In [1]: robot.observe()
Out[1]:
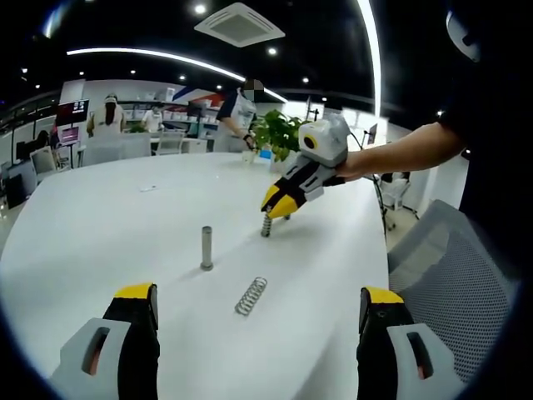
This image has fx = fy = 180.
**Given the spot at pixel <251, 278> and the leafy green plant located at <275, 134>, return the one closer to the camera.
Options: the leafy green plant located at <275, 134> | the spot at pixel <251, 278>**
the spot at pixel <251, 278>

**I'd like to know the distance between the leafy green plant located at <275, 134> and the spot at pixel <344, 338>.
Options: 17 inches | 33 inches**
33 inches

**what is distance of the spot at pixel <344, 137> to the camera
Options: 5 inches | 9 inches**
9 inches

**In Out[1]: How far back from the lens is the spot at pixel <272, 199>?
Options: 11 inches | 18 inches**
11 inches

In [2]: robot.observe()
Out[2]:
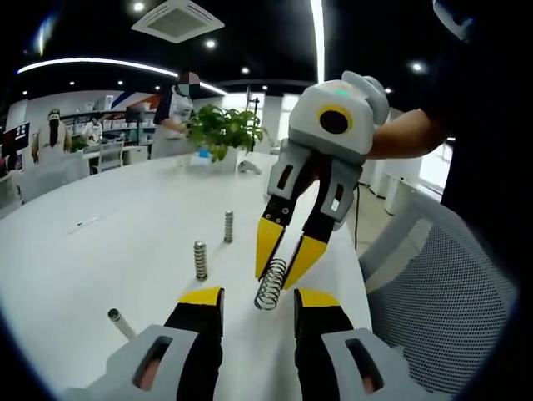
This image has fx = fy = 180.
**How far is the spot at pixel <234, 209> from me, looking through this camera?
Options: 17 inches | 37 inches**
17 inches

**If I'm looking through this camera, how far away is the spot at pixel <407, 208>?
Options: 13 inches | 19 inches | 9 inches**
9 inches

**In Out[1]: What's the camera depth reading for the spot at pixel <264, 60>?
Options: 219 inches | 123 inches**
123 inches

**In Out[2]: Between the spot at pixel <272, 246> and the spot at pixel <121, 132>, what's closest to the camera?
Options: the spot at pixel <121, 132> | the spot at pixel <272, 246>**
the spot at pixel <272, 246>

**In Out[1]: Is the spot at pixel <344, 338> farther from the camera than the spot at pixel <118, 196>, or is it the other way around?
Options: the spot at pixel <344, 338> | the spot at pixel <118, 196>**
the spot at pixel <118, 196>

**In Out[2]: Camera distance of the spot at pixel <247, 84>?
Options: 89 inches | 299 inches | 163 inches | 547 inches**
163 inches

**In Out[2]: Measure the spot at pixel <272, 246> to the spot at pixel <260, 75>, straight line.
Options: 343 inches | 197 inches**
197 inches

